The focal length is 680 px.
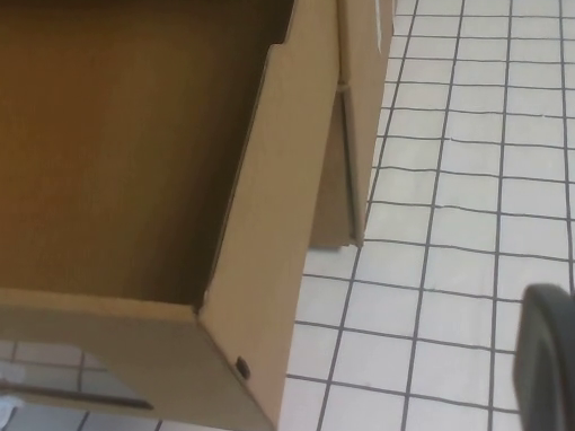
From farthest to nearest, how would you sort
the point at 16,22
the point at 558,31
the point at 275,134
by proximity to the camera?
the point at 558,31 > the point at 16,22 > the point at 275,134

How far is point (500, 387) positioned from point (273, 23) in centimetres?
27.2

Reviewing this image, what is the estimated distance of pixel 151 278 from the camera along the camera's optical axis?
0.37 metres

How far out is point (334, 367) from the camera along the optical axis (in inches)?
17.34

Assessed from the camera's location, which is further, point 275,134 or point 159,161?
point 159,161

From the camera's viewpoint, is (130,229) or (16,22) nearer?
(130,229)

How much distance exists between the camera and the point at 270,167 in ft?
0.81

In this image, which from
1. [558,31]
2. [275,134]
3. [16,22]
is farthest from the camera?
[558,31]

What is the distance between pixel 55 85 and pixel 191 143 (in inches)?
4.25

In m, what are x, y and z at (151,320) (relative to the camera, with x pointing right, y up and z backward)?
(-0.038, -0.029, -0.191)

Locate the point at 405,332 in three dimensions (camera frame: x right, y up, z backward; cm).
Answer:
(7.8, -7.7, -45.0)

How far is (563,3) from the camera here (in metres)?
0.70

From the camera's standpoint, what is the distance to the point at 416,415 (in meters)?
0.41

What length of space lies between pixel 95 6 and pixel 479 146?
0.32 m

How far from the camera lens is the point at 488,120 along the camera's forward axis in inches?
23.14

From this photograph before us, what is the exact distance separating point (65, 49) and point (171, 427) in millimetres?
256

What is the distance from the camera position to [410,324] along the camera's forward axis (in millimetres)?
454

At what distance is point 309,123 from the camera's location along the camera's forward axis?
1.019 ft

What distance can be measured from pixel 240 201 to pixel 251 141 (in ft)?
0.07

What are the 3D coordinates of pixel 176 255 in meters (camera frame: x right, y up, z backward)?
(-0.060, -0.022, -0.371)

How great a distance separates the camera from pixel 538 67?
630 millimetres

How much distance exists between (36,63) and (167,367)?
11.92 inches
